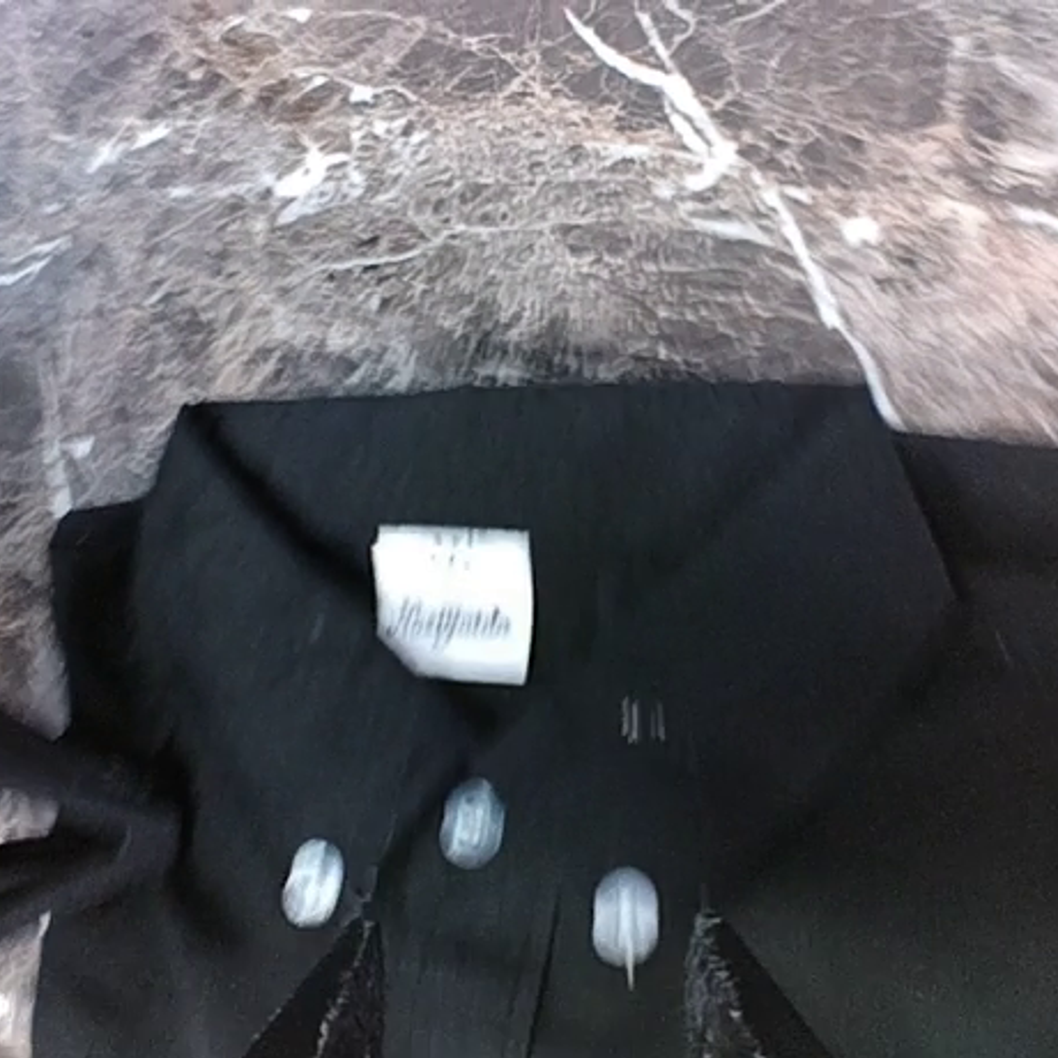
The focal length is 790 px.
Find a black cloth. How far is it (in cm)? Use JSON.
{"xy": [900, 661], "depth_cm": 14.0}
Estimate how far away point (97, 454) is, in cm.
22.5
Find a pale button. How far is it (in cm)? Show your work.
Location: (474, 810)
Edges: (441, 820), (503, 828)
Apparent size = √((503 − 441)² + (828 − 820)²) = 63 px
Real size ≈ 1.3 cm
Depth = focal length × real size ÷ apparent size = 790 × 1.3 ÷ 63 = 16.3 cm
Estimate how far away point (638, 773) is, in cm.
14.8
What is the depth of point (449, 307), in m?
0.194
